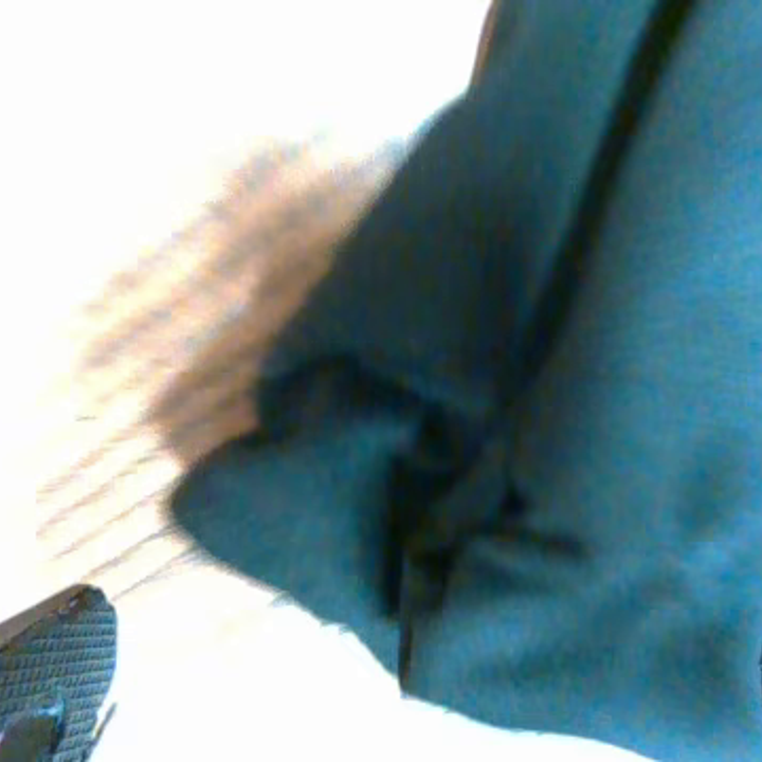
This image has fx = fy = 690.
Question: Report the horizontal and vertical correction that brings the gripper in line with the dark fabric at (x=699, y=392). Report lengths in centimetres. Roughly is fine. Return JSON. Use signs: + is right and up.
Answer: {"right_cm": 5, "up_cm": 1}

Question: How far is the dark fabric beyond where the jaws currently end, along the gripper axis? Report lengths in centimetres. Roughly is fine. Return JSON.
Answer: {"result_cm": 5}

